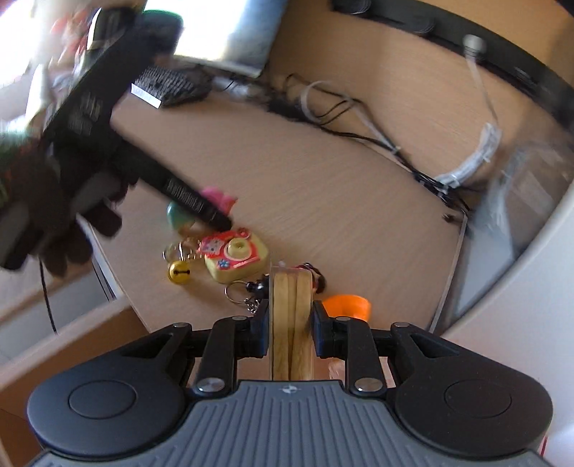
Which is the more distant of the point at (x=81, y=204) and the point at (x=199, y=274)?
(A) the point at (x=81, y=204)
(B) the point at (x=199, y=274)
(B) the point at (x=199, y=274)

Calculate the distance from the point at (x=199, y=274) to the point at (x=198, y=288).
1.3 cm

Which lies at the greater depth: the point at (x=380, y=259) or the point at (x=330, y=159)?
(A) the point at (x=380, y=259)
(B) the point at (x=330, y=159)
(B) the point at (x=330, y=159)

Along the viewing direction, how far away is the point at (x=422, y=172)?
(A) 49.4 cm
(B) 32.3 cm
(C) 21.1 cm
(A) 49.4 cm

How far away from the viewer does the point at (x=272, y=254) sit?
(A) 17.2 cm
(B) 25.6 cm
(B) 25.6 cm

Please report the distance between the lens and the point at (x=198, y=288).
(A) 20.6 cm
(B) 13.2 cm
(A) 20.6 cm

